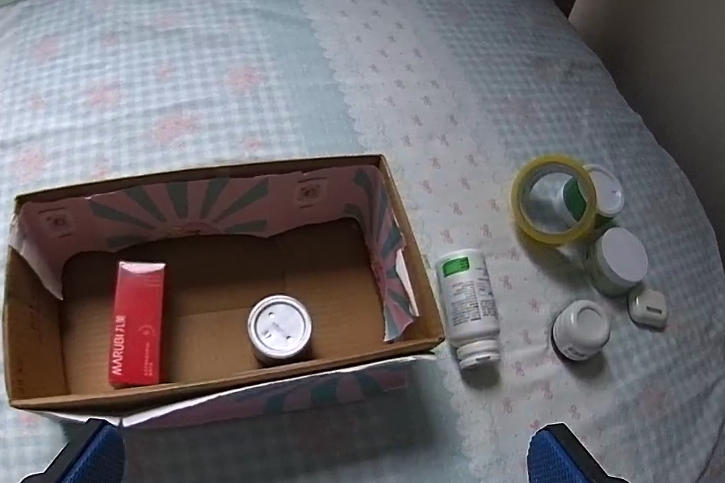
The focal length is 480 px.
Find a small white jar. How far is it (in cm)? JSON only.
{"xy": [616, 264], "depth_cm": 45.9}
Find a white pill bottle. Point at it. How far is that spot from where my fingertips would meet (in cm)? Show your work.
Where the fingertips would meet: pixel (327, 413), depth: about 13.1 cm
White pill bottle: pixel (468, 306), depth: about 41.6 cm
Ahead = object depth - fingertip depth = 41.6 - 13.1 = 28.5 cm
Right of the fingertips: about 12.6 cm
Down from the fingertips: about -1.9 cm
Distance = sqrt(ahead^2 + right^2 + down^2) = sqrt(28.5^2 + 12.6^2 + (-1.9)^2) = 31.2 cm
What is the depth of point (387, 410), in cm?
40.9
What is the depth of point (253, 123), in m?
0.503
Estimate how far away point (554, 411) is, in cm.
42.3
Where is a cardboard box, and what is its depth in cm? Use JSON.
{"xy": [321, 232], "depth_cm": 46.5}
